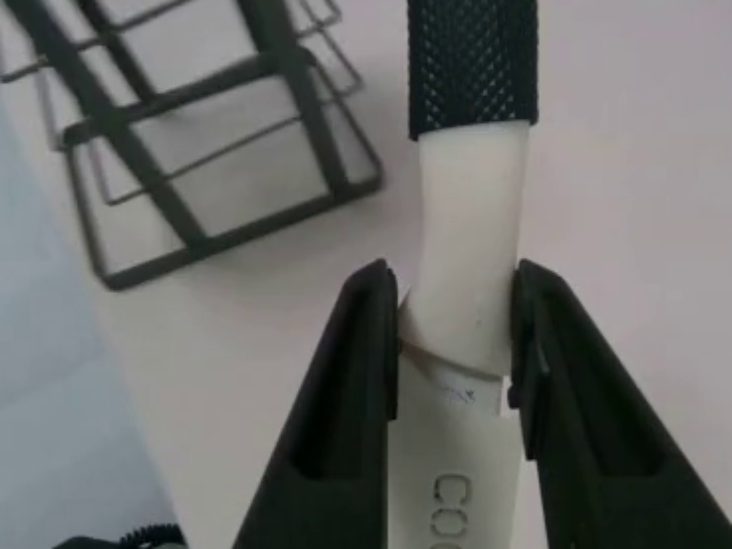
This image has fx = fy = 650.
[request] Is point (402, 540) farther from the camera than point (575, 357)?
[reply] Yes
[request] How much distance separates the camera from point (699, 0) (cm)?
[reply] 33.9
[request] What's the z-distance of point (223, 229) from the camera (cm)?
[reply] 31.1
[request] the depth at point (609, 382) (cm)?
[reply] 8.9
[request] what's the real distance point (713, 436) to point (223, 229)
Measure in cm.
[reply] 22.5
[request] Quick one: depth of point (713, 436) (cm)?
[reply] 21.8
